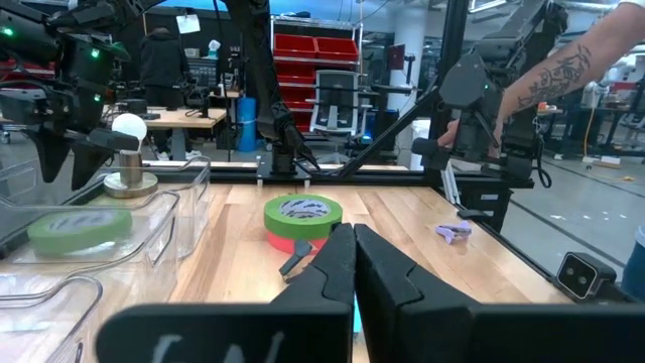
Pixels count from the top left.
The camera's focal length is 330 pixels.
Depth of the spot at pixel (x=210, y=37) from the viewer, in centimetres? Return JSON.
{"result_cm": 351.8}

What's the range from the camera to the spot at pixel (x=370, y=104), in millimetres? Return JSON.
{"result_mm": 3531}

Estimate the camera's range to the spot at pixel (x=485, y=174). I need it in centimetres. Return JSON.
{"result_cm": 84.2}

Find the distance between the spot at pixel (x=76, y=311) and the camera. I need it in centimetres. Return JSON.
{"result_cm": 33.5}

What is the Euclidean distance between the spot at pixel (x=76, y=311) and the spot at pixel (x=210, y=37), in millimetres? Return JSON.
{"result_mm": 3751}

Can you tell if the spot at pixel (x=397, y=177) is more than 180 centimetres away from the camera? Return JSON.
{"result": false}

